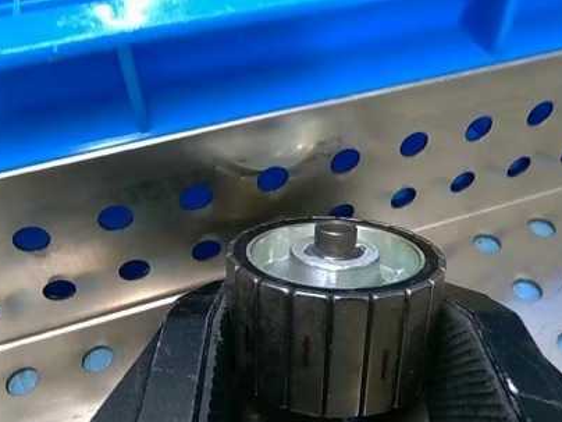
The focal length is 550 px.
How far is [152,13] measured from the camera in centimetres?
8.0

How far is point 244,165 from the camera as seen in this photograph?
0.10 meters

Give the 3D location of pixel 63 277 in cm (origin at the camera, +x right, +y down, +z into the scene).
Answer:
(-4.2, 1.3, 10.2)

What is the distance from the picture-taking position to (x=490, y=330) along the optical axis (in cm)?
7.4

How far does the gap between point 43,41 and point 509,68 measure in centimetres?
8.2

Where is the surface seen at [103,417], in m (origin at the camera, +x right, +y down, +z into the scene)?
(-0.021, 0.025, 0.063)

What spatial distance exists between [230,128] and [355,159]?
0.03 metres

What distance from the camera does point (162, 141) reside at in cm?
8.9

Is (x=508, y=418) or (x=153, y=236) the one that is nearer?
(x=508, y=418)

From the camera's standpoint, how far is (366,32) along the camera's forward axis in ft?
0.32

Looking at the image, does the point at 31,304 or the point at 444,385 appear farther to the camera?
the point at 31,304

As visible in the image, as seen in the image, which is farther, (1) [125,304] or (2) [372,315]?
(1) [125,304]

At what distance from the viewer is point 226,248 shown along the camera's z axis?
112mm

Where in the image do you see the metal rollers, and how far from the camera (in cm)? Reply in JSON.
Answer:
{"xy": [334, 315], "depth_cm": 7.5}

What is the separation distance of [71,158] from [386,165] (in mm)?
61

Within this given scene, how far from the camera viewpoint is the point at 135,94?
8.5 cm

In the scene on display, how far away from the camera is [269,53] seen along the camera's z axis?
94 millimetres
